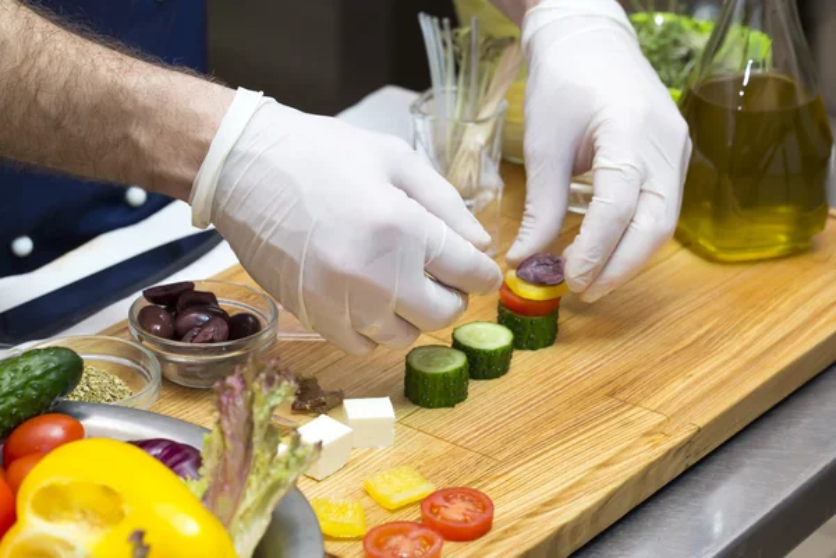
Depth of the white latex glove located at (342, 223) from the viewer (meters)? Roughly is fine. 0.96m.
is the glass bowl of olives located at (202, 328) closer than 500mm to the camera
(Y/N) N.
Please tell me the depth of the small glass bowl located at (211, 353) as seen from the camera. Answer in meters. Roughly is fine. 1.01m.
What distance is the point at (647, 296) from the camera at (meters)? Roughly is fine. 1.15m.
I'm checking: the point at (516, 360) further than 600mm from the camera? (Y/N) Y.
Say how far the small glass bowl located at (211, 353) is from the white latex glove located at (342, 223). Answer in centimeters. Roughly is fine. 11cm.
